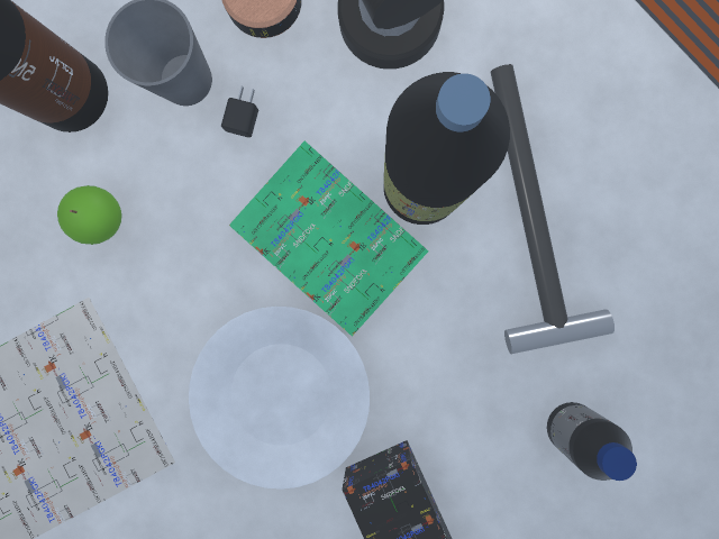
Give me the range from the camera to the spot at pixel (692, 79). Use millimeters.
640 millimetres
Distance of the spot at pixel (524, 439) from the lens? Use millimeters.
640 millimetres
Between the plug at pixel (239, 116) and the spot at pixel (115, 211), what's the distance? Use millimeters.
168 millimetres
the depth at the spot at pixel (280, 463)? Use millimeters.
637 millimetres
